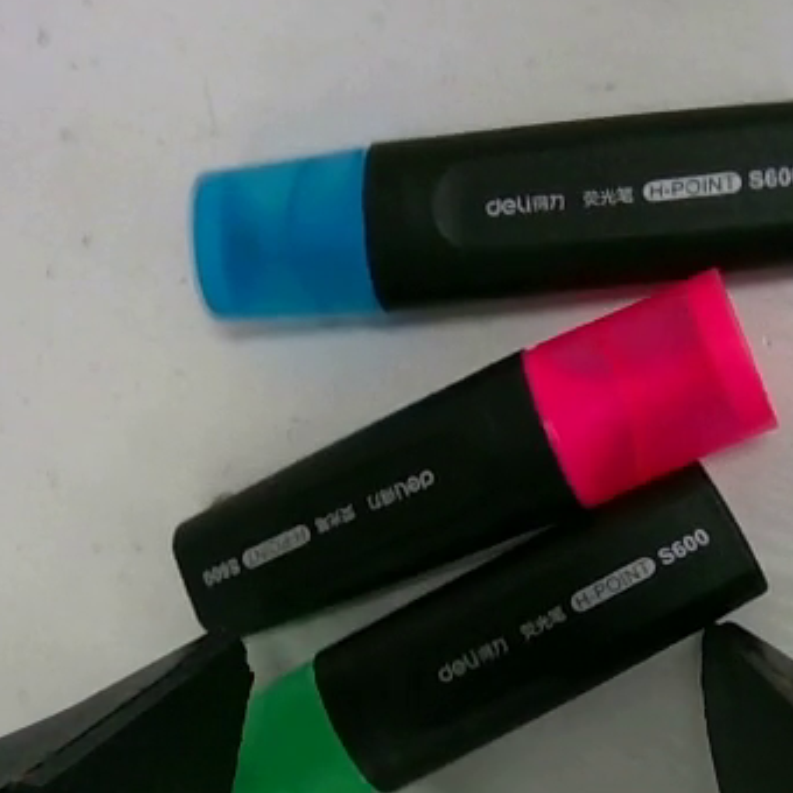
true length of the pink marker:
10 cm
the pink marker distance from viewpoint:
14 cm
